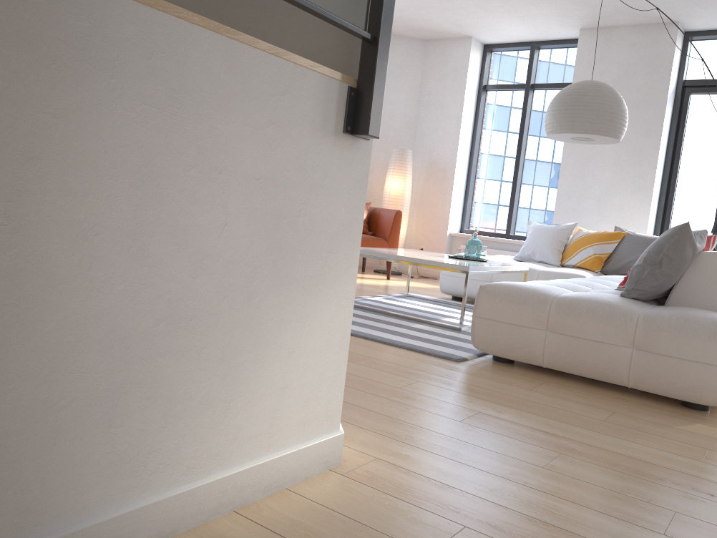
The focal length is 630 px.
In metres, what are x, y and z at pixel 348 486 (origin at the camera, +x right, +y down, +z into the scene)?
(-0.03, 0.57, 1.67)

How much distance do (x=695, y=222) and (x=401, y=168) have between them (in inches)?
129

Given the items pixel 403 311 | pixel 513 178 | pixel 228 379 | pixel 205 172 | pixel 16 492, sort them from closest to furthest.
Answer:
pixel 16 492, pixel 205 172, pixel 228 379, pixel 403 311, pixel 513 178

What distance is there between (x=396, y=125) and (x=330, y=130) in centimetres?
679

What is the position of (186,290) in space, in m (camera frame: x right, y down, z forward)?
(-0.35, 0.04, 1.28)

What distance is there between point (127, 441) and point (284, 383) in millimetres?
444

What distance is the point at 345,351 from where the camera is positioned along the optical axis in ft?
5.80

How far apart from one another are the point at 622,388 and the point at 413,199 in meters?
5.33

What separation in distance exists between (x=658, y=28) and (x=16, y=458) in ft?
23.5

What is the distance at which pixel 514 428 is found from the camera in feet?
7.62

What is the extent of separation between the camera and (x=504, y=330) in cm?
332

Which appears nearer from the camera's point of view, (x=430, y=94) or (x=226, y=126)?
(x=226, y=126)

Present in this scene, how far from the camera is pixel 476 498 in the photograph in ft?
5.53

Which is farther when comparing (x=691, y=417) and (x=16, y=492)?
(x=691, y=417)

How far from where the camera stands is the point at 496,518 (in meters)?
1.58

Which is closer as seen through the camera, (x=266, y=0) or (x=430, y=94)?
(x=266, y=0)

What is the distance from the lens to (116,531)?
1.21 metres

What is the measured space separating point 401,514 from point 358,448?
0.42m

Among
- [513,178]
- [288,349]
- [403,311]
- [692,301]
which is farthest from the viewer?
[513,178]

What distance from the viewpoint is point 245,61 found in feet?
4.32

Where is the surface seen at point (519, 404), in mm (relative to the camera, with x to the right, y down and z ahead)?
(672, 565, 2647)

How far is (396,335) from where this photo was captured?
381 centimetres

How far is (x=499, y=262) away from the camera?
5.06 metres
